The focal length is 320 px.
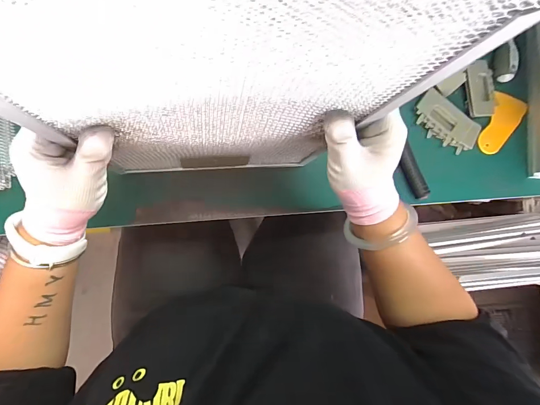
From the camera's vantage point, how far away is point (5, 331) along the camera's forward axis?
0.903 feet

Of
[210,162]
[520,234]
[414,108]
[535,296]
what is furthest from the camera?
[535,296]

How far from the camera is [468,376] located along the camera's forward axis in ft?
0.900

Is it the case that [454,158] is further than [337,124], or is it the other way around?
[454,158]

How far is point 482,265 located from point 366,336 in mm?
739

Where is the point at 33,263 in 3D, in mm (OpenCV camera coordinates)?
(-209, 54, 261)

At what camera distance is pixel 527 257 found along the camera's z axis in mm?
809

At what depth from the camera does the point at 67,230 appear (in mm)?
260

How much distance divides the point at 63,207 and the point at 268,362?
8.39 inches

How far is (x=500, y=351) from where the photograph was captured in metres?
0.326

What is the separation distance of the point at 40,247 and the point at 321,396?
0.862 ft

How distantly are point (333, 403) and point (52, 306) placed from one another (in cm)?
26.7

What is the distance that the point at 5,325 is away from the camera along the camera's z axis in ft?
0.901

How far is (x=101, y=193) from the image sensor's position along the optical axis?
0.837ft

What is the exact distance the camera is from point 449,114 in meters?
0.500

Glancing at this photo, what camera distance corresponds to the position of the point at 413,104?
497 mm

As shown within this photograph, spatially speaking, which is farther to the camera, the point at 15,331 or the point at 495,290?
the point at 495,290

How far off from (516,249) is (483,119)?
0.425 m

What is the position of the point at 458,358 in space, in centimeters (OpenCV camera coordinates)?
(16.2, 13.7, 30.0)

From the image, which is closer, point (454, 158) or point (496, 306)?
point (454, 158)

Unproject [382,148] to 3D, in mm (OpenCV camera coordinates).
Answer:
(94, -47, 286)

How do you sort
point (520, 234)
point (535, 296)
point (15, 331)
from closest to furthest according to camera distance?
point (15, 331)
point (520, 234)
point (535, 296)

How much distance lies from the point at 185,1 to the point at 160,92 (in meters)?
0.067
